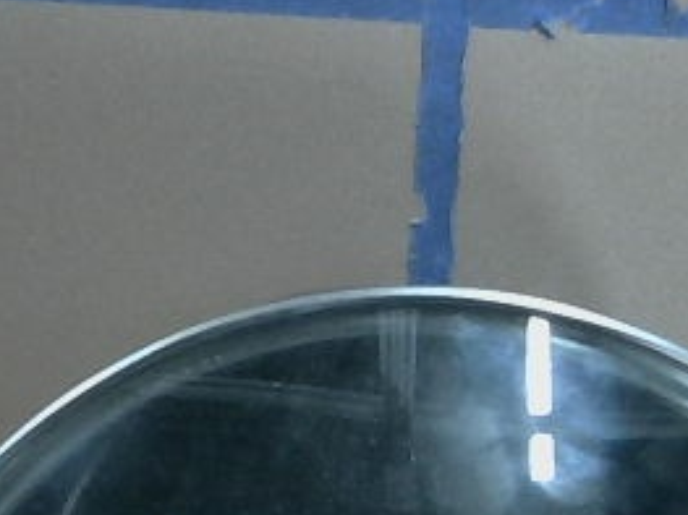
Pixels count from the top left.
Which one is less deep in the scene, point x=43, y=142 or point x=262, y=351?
Point x=262, y=351.
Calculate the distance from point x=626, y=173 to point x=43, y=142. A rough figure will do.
~13 centimetres.
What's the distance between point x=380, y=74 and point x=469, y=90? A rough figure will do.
~2 centimetres.
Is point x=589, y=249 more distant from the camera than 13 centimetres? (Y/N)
Y.
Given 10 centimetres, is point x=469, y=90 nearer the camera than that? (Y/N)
N.
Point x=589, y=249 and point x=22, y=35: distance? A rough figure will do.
~13 centimetres.
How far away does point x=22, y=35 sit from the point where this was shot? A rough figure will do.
~26 centimetres.
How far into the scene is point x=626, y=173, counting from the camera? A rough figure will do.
~27 centimetres.
